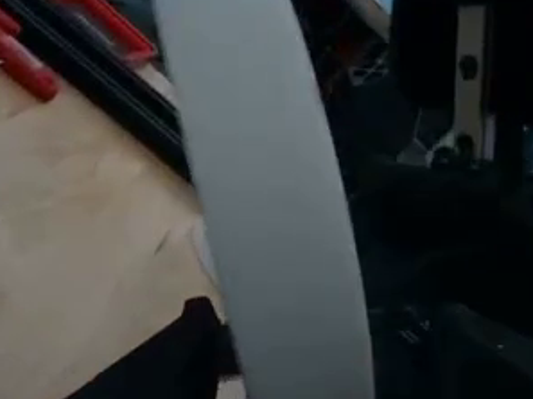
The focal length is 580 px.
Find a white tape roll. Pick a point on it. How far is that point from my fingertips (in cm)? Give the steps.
Where the fingertips would meet: at (325, 329), depth ≈ 11.0 cm
White tape roll: at (253, 121), depth ≈ 8.1 cm
Ahead = object depth − fingertip depth = 8.1 − 11.0 = -2.9 cm
Right of the fingertips ≈ -1.3 cm
Down from the fingertips ≈ -3.4 cm
Straight-line distance = √(ahead² + right² + down²) = √((-2.9)² + (-1.3)² + (-3.4)²) = 4.7 cm
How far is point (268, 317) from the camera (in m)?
0.08
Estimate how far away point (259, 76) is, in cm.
8.3
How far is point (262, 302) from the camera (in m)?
0.08
